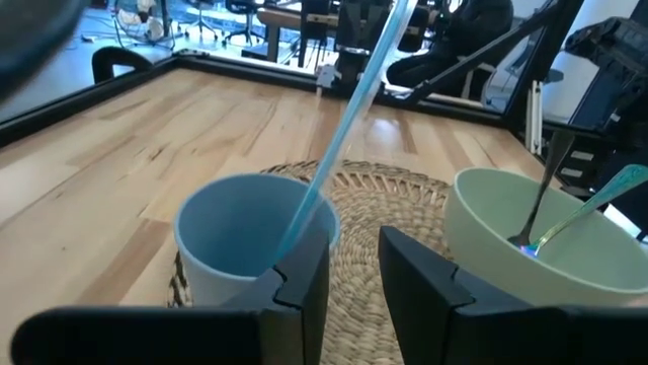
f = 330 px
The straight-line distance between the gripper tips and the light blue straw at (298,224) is 40 millimeters.
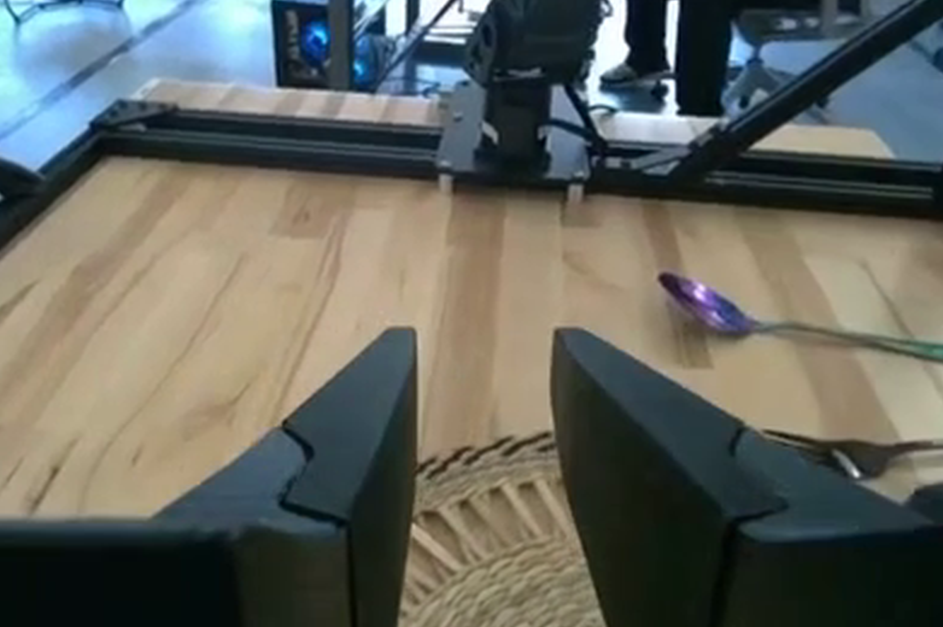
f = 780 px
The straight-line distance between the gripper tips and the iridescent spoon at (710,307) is 432 millimeters.
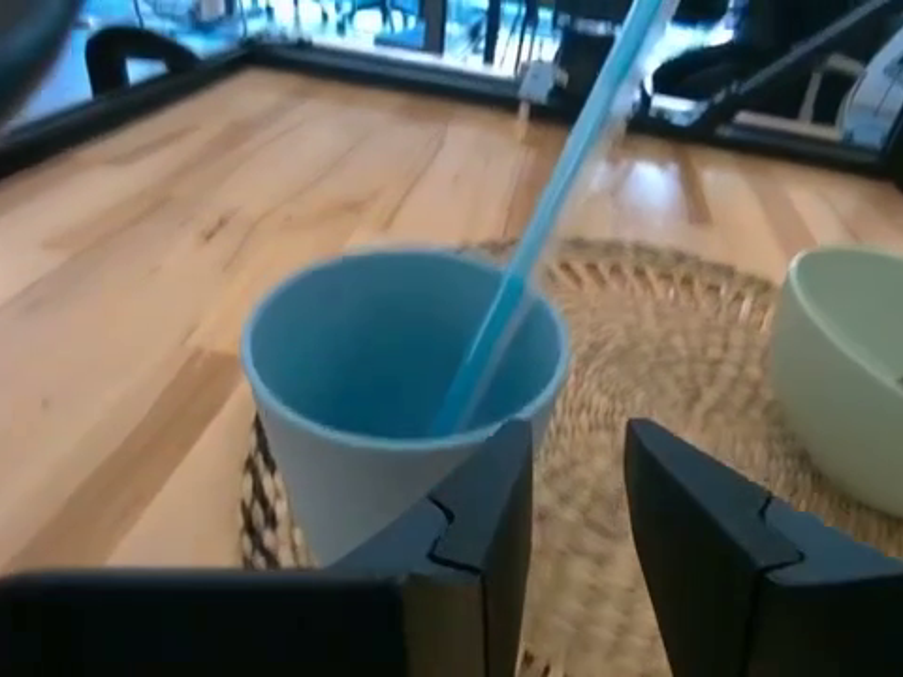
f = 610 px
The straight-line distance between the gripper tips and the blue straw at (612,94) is 98 millimeters.
